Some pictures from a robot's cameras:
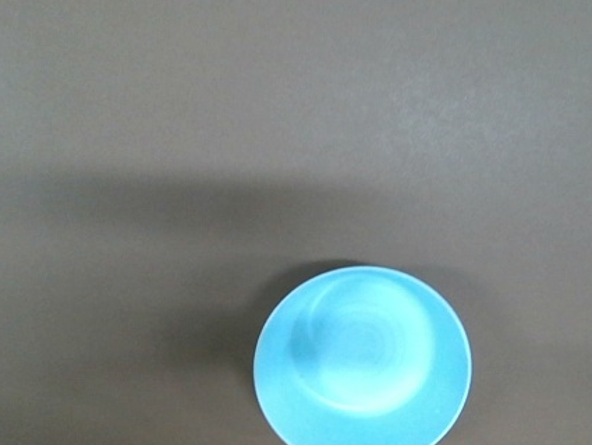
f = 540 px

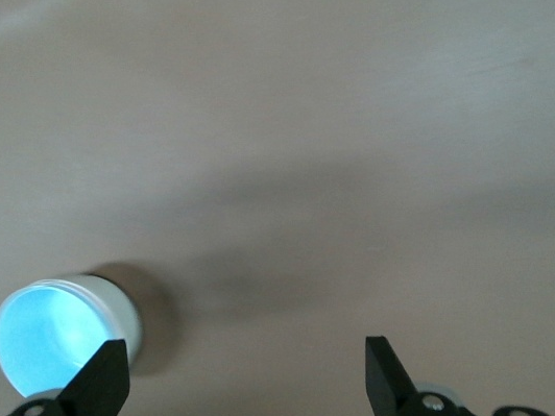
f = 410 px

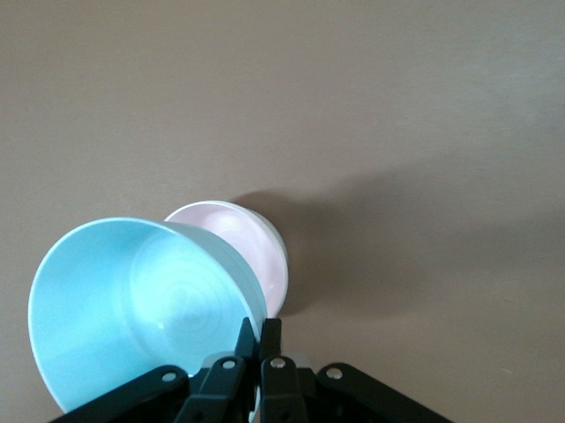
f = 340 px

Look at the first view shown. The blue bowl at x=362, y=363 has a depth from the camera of 33.5 cm.
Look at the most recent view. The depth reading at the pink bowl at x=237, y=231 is 29.2 cm.
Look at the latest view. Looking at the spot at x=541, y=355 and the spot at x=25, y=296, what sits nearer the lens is the spot at x=541, y=355.
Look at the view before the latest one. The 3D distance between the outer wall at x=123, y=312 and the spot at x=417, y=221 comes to 27.0 cm.
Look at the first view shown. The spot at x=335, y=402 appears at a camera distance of 34.0 cm.
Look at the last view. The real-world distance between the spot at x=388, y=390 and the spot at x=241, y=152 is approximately 23.9 cm.
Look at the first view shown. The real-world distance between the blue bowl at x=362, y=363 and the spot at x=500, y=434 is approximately 10.4 cm.
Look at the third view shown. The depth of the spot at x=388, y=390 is 10.0 cm.
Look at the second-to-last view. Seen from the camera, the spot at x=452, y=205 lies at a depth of 31.4 cm.
